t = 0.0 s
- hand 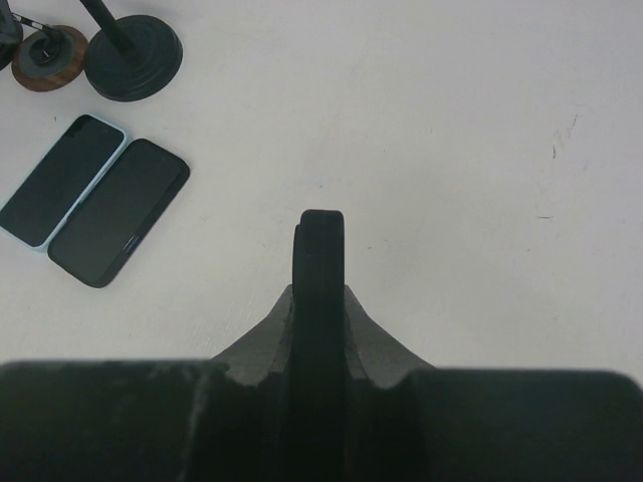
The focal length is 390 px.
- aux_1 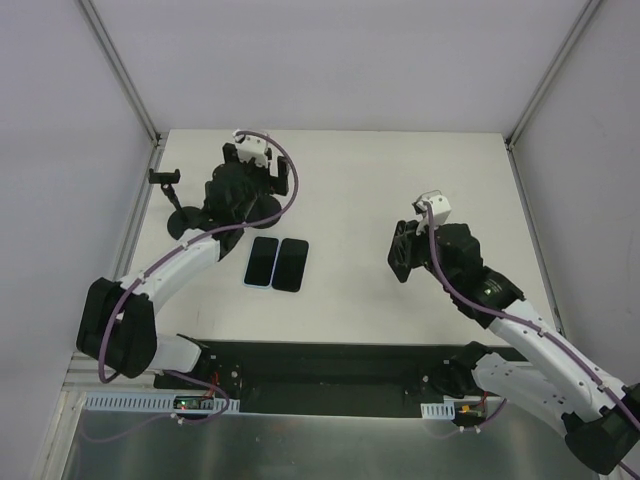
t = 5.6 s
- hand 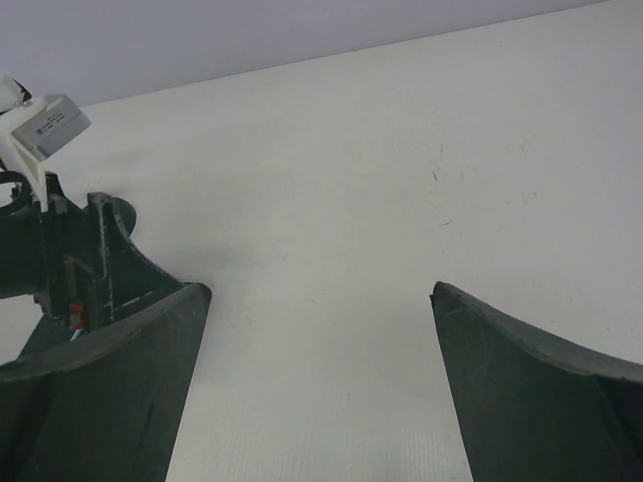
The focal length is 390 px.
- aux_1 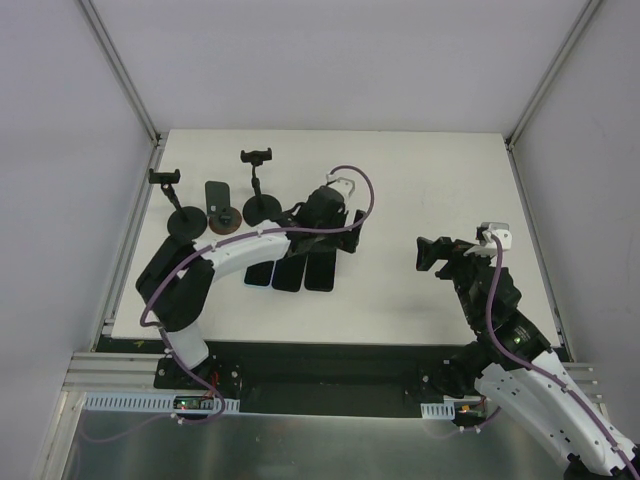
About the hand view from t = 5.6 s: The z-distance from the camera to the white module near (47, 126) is 0.24 m.
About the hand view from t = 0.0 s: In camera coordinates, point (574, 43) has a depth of 0.41 m.
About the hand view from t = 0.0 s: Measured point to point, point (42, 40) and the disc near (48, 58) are 0.03 m apart.
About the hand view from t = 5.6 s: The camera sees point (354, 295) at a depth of 0.39 m.
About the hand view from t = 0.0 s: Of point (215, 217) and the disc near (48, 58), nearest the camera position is point (215, 217).
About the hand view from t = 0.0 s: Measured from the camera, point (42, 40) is 0.45 m away.
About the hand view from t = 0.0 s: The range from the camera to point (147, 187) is 0.39 m.
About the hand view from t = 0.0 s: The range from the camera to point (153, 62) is 0.43 m.
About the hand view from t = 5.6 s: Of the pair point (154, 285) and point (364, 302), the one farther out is point (364, 302).
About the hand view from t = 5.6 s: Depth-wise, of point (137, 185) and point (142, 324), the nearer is point (142, 324).
